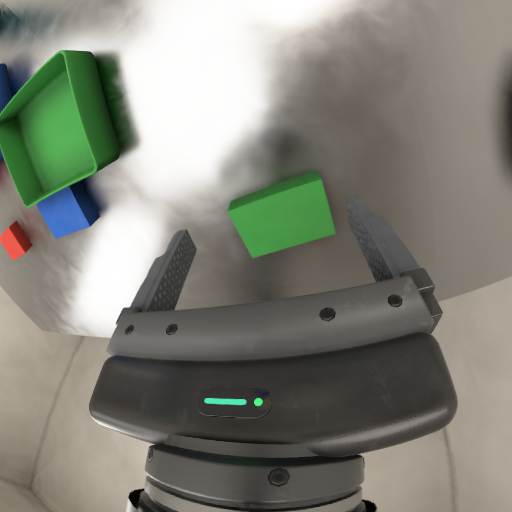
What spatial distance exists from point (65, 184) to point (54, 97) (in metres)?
0.112

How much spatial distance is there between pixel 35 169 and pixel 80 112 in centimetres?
16.1

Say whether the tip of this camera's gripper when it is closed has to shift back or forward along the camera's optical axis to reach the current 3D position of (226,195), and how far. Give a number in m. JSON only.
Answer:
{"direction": "forward", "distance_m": 0.069}

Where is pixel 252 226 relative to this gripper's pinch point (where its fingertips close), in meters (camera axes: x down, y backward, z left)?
(-0.007, -0.063, 0.010)

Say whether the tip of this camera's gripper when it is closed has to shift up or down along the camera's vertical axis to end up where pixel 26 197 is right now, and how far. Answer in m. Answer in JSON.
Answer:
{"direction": "up", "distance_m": 0.054}

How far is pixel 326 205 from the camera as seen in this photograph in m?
0.197

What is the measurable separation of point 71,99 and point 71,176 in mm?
94

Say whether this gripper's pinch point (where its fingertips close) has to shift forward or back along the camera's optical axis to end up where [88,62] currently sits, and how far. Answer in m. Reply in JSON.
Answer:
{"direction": "back", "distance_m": 0.039}

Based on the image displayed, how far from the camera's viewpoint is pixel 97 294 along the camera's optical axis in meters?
0.348

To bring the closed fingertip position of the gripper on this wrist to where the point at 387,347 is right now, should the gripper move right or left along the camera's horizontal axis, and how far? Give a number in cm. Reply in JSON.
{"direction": "right", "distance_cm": 2.6}

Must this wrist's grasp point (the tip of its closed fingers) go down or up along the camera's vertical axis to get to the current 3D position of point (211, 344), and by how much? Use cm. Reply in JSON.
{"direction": "down", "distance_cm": 4.8}

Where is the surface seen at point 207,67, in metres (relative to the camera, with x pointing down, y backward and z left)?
(-0.158, -0.143, 0.041)

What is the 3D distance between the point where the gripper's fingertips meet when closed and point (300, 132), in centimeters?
9.7

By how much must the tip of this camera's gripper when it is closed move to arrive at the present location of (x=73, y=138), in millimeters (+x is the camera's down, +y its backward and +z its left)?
(-109, -20, 210)

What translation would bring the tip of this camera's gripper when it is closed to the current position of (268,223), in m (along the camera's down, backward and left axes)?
(-0.009, -0.060, -0.005)

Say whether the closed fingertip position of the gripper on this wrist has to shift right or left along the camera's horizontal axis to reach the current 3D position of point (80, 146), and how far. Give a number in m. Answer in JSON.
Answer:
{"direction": "left", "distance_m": 0.201}

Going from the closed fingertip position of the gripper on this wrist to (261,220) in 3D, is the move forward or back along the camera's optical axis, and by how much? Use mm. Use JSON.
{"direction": "forward", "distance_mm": 58}

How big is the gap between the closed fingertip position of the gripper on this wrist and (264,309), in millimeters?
93

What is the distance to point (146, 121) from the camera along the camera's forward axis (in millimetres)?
173

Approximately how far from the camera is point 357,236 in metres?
0.124
